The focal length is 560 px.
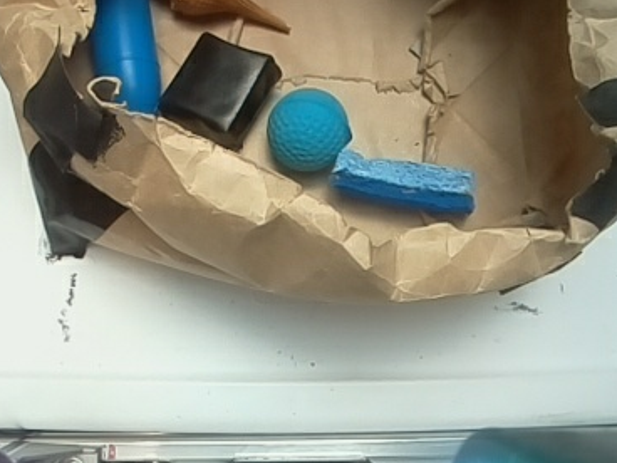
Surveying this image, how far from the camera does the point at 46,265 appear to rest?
274mm

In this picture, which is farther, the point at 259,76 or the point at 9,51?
the point at 259,76

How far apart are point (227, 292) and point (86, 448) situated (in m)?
0.11

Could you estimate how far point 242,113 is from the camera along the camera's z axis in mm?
277

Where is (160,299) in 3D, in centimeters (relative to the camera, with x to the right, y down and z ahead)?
(-7.6, 3.4, 27.9)

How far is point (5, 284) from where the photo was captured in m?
0.27

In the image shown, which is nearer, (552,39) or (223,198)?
(223,198)

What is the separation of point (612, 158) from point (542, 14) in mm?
147

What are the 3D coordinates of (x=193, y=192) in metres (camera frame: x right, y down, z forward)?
(-0.037, -0.013, 0.178)

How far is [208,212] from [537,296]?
0.666ft

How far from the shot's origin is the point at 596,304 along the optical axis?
1.022 ft

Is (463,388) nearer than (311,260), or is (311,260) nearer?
(311,260)

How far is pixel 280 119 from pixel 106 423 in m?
0.18

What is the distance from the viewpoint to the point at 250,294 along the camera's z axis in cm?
28.6

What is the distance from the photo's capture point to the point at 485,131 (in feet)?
1.04

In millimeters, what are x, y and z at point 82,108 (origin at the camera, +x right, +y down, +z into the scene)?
(-69, -39, 167)

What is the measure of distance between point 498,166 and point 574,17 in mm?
101

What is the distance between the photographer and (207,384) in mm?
274

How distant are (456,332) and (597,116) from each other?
129 millimetres

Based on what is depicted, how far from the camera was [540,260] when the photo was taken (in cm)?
20.1

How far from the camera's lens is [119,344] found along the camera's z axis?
10.71 inches
